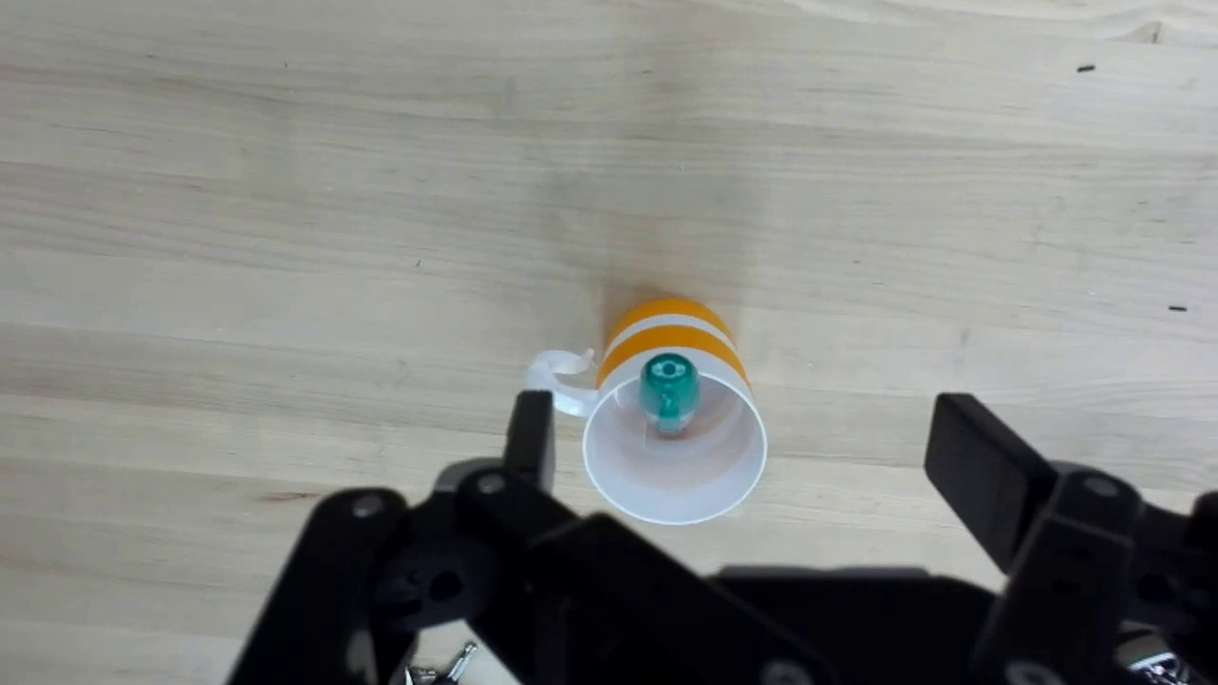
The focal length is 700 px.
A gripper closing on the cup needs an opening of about 7.4 cm.
